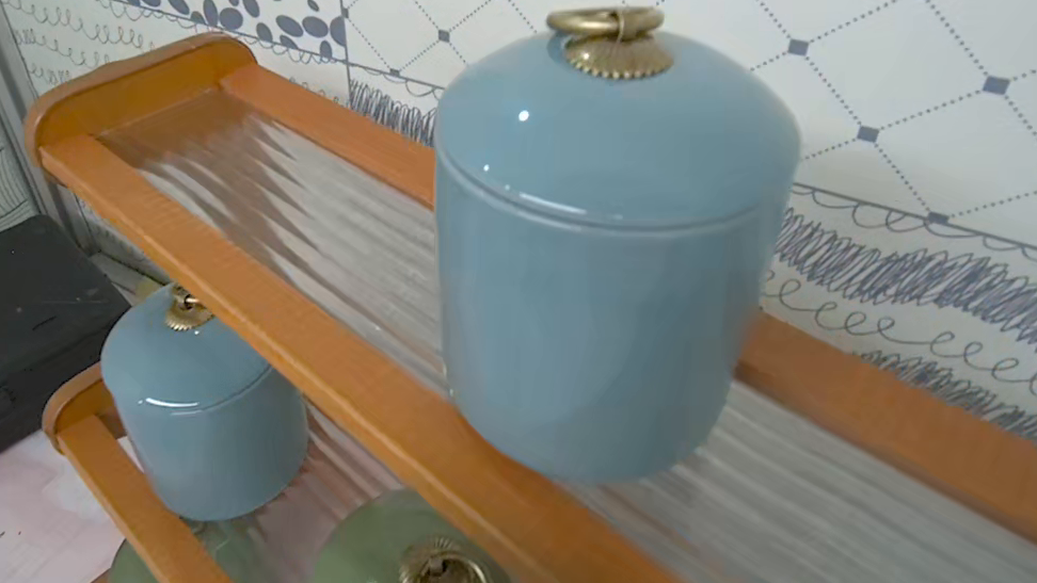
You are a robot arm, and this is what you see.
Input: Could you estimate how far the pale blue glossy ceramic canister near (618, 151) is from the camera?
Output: 0.130 m.
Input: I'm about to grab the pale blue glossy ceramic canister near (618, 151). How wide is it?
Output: 0.066 m.
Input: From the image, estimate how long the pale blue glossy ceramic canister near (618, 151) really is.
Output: 0.095 m.
